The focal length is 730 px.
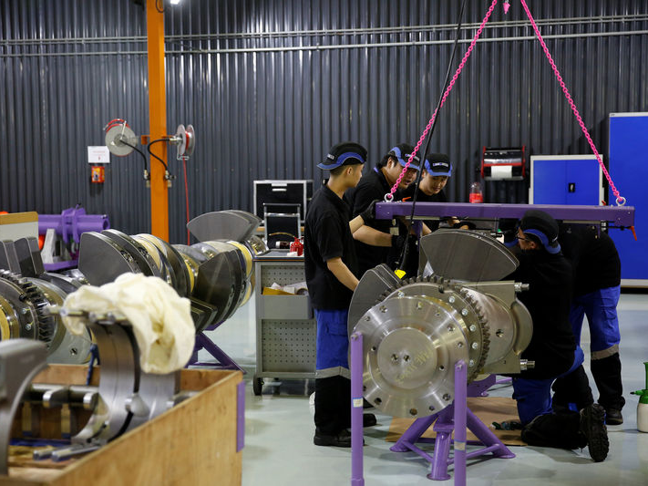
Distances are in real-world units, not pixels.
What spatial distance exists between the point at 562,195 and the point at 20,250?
7.21 meters

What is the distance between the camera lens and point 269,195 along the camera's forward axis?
9.30 meters

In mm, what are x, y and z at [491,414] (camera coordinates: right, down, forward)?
(966, 987, 4188)

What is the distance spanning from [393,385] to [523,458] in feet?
4.22

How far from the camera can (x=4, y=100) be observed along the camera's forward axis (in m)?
10.5

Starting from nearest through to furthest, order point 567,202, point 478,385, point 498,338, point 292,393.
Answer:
point 498,338, point 478,385, point 292,393, point 567,202

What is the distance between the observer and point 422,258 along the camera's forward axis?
3237 mm

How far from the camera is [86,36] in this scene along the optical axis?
10279 millimetres

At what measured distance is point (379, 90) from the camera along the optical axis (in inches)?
381

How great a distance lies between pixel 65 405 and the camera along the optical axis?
1661mm

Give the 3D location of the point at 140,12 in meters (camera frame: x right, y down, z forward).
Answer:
(-2.56, -3.22, 10.15)

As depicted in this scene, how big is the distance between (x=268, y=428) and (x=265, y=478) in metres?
0.72

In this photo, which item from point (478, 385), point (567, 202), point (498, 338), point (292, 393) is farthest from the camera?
point (567, 202)

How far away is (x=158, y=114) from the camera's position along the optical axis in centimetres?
657

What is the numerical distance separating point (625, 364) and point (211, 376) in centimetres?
446

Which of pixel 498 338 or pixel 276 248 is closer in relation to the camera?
pixel 498 338

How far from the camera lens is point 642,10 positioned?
9.14 meters

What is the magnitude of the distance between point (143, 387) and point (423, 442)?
96.2 inches

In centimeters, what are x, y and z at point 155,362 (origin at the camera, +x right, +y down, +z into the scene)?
(-35, 24, 149)

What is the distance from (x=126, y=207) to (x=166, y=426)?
929 centimetres

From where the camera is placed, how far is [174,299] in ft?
5.02

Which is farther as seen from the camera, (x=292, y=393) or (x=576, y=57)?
(x=576, y=57)

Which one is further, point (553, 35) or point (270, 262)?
point (553, 35)
